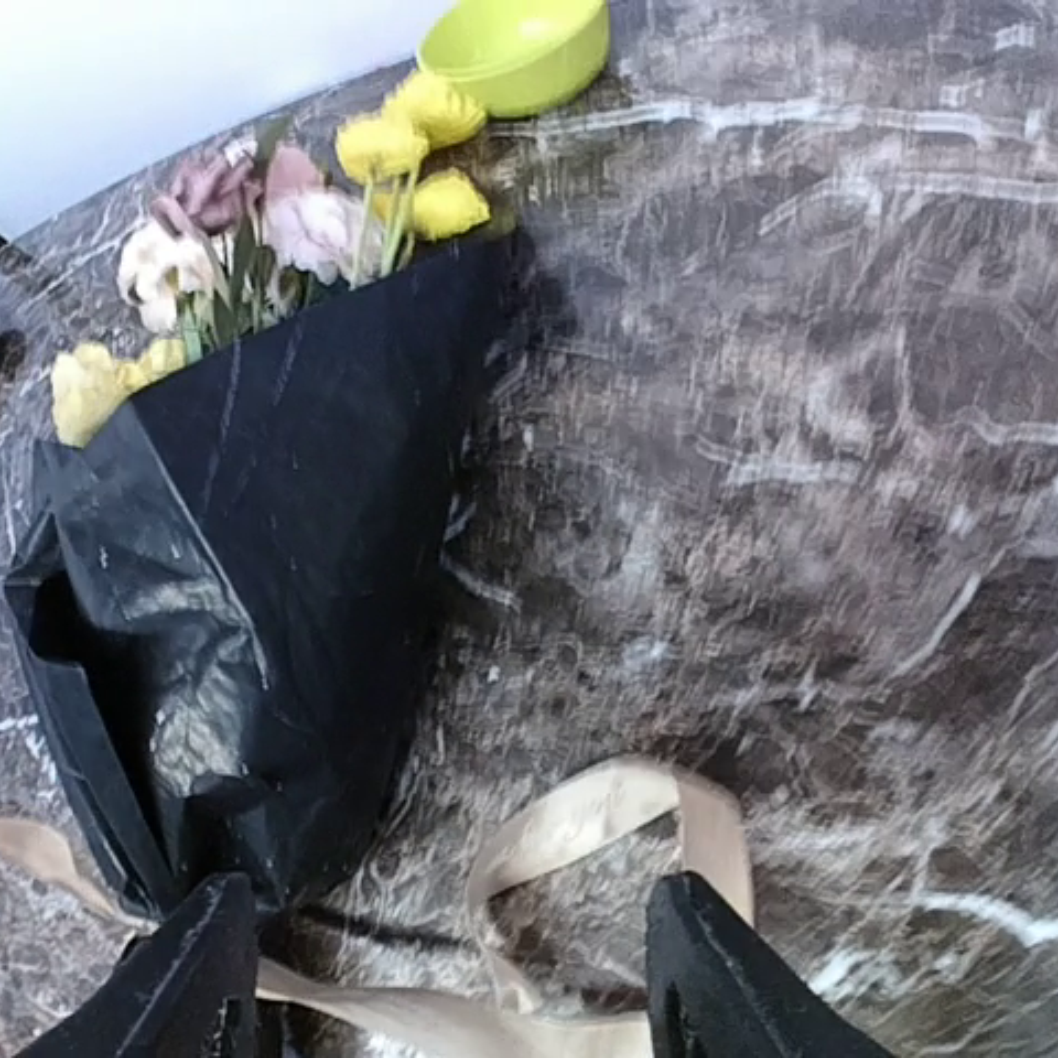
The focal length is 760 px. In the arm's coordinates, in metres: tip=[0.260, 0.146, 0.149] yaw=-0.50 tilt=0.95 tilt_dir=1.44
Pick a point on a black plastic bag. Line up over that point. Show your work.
Black plastic bag: pixel (221, 583)
Spot straight below the gripper: (670, 865)
Offset right in the picture ~ -0.097 m
Offset up in the picture ~ 0.080 m
Picture right, in the arm's axes = (cos(yaw), sin(yaw)) = (cos(-0.50), sin(-0.50)) = (0.878, -0.479)
Picture up, in the arm's axes = (-sin(yaw), cos(yaw)) = (0.479, 0.878)
Move = offset right * picture right + offset up * picture up = -0.097 * (0.878, -0.479) + 0.080 * (0.479, 0.878) = (-0.047, 0.117) m
Goal = tip + move = (0.260, 0.146) + (-0.047, 0.117) = (0.213, 0.263) m
Length of the move = sqrt((-0.047)**2 + 0.117**2) = 0.126 m
Lined up already (within 0.02 m)? 0.126 >= 0.02, so no
